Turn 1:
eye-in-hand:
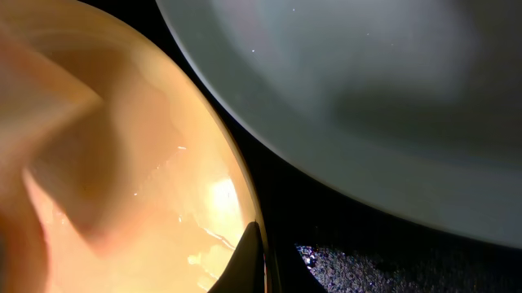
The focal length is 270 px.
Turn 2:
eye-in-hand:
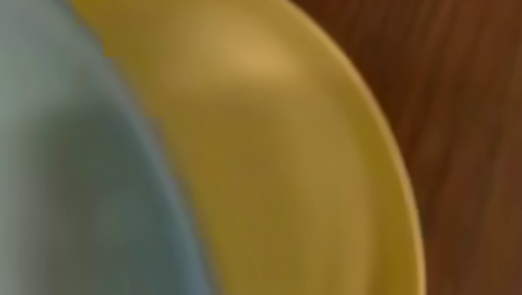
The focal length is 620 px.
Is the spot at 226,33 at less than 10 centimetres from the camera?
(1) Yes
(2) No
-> 2
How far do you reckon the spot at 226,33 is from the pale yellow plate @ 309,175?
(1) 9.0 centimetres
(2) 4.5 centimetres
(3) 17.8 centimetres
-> 2
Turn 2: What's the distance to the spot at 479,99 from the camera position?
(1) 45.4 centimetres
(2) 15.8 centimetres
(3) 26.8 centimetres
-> 2
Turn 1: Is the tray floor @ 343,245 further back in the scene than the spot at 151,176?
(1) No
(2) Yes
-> 1
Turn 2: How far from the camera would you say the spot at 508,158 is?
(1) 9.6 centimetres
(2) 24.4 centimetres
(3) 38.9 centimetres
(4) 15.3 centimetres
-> 4
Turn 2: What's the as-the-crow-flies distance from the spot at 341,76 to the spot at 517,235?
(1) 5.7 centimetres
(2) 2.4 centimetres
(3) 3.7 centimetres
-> 1
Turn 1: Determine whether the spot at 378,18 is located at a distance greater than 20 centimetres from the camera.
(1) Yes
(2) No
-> 2
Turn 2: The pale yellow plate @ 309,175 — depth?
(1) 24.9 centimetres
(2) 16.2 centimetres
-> 2
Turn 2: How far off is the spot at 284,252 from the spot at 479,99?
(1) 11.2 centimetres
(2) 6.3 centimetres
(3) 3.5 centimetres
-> 2
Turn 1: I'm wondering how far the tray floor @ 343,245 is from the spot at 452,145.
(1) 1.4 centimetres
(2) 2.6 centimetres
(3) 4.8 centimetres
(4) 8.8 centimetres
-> 3
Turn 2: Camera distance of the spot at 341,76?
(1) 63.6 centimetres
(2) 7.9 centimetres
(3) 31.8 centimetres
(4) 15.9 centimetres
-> 4
